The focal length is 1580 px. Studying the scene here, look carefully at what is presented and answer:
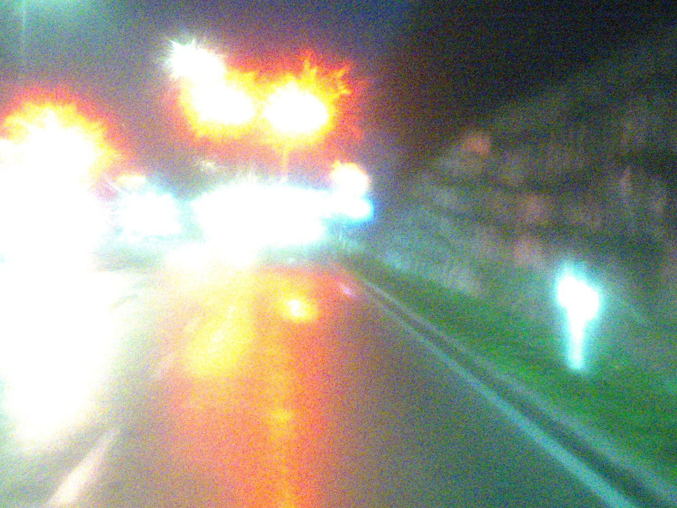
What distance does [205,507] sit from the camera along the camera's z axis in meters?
8.57

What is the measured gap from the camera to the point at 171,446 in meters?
10.6

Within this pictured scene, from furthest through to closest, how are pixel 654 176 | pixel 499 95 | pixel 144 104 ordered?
pixel 144 104 > pixel 499 95 > pixel 654 176

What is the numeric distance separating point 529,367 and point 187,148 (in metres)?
64.2

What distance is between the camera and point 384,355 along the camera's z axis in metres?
18.3

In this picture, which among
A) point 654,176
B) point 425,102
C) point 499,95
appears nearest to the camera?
point 654,176

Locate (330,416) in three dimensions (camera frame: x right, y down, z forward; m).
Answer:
(-0.06, 1.27, 12.51)

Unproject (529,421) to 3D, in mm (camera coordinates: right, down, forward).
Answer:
(1488, 1300, 12333)

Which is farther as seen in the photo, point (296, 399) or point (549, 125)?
point (549, 125)

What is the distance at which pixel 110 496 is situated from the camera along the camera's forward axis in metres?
8.67

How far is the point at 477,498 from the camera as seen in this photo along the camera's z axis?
8958 millimetres

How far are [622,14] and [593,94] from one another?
13.5 meters

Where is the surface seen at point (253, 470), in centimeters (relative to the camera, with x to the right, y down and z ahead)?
(-52, 132, 966)

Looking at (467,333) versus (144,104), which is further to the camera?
(144,104)

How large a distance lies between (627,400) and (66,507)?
5.55m

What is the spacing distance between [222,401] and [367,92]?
185 ft

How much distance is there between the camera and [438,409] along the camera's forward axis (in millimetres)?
12972

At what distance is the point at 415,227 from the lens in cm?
6927

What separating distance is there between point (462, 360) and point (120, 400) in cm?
512

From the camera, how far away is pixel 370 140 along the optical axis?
69.2 metres

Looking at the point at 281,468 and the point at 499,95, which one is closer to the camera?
the point at 281,468

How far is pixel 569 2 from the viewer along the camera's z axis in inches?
1285

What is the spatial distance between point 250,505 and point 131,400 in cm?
466
